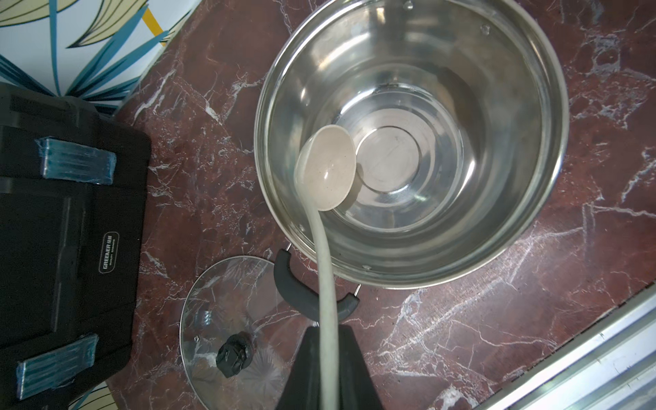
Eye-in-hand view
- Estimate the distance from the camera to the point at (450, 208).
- Depth: 27.9 cm.
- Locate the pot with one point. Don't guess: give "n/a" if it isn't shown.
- (514, 170)
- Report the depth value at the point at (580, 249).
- 26.0 cm.
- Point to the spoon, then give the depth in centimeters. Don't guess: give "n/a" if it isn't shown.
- (328, 166), 25.6 cm
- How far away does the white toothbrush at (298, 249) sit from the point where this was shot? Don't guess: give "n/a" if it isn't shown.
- n/a
